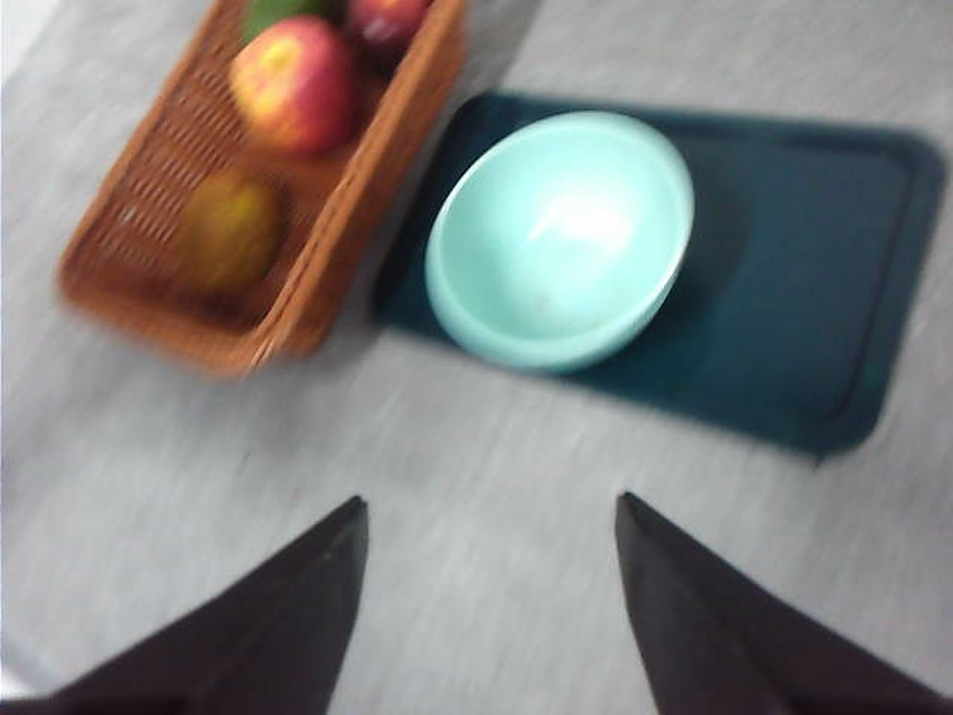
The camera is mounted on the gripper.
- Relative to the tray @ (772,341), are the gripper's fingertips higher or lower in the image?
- lower
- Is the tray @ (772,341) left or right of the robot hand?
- right
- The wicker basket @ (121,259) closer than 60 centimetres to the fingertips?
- yes
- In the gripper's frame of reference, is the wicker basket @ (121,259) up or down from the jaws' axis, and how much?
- 2.9 centimetres down
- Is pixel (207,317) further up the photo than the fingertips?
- yes
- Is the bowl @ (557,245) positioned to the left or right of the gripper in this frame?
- right
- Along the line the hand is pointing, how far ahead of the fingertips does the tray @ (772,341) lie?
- 18.7 centimetres
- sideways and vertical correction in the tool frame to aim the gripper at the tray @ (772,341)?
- 13.0 centimetres right, then 3.4 centimetres down
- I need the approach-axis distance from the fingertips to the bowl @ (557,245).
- 25.9 centimetres
